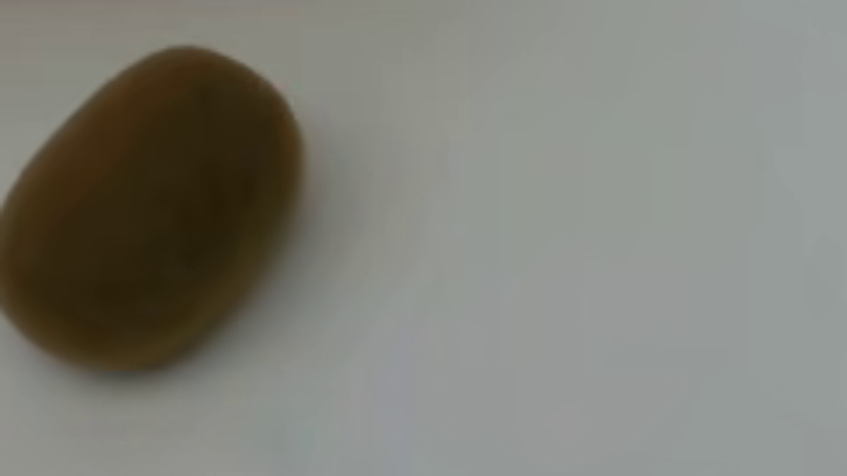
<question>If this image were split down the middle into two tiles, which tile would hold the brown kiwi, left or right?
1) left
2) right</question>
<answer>1</answer>
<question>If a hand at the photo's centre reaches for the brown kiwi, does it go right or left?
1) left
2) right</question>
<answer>1</answer>
